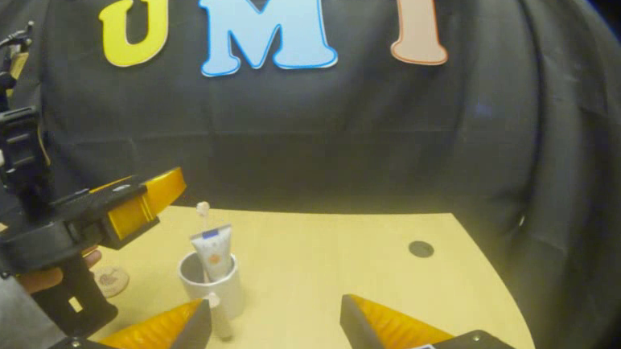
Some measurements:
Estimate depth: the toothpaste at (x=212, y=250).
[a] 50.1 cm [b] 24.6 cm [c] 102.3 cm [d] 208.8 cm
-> [b] 24.6 cm
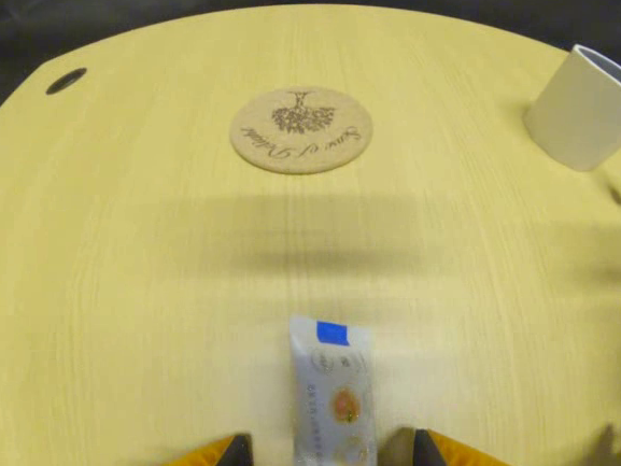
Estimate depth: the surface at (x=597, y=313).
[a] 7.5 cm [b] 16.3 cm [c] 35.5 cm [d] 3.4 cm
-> [b] 16.3 cm
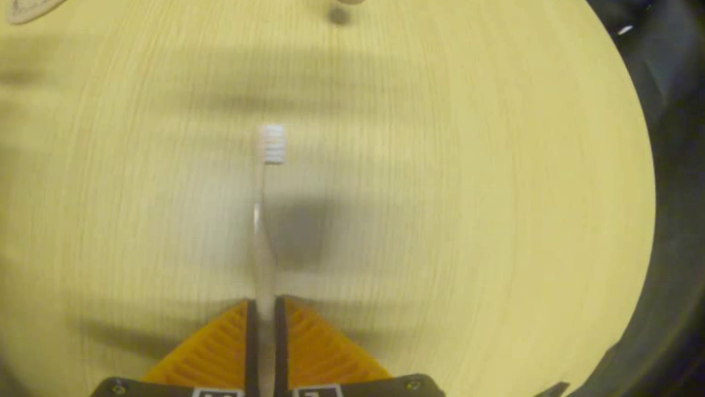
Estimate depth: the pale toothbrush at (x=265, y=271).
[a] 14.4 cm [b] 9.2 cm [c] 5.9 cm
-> [a] 14.4 cm
